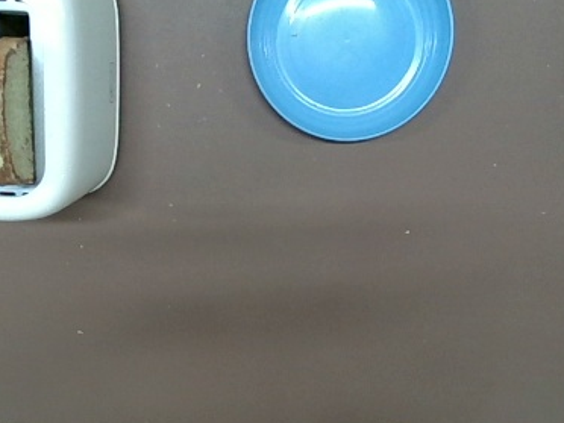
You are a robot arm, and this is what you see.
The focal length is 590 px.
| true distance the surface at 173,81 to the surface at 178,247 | 17.7 centimeters |
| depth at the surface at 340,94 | 60.1 centimeters |
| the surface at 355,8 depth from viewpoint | 58.3 centimeters |
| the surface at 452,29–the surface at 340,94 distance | 12.2 centimeters |
